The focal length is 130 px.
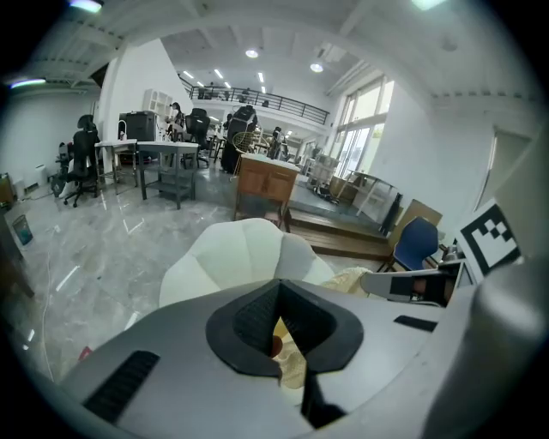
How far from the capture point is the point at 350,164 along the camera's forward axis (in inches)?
158.89

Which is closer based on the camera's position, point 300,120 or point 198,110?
point 198,110

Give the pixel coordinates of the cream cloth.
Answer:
[292,363]

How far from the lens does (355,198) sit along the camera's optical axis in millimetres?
2890

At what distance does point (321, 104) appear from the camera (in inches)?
200.56

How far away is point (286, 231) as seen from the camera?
1.590 m

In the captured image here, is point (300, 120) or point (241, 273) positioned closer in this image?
point (241, 273)

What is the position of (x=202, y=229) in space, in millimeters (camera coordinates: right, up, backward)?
(-778, -127, -1228)

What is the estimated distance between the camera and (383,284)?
0.364 feet

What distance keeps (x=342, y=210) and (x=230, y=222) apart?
2.064m

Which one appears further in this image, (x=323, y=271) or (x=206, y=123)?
(x=206, y=123)

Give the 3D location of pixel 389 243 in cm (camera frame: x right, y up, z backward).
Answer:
(197.3, -46.0, -185.4)

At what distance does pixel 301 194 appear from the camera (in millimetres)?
2285

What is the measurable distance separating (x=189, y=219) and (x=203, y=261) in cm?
113.4

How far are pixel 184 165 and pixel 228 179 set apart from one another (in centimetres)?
89.7

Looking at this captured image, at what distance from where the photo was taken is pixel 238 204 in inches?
57.11

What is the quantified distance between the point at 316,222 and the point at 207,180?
5.256 feet

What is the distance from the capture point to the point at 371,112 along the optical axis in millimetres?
2984
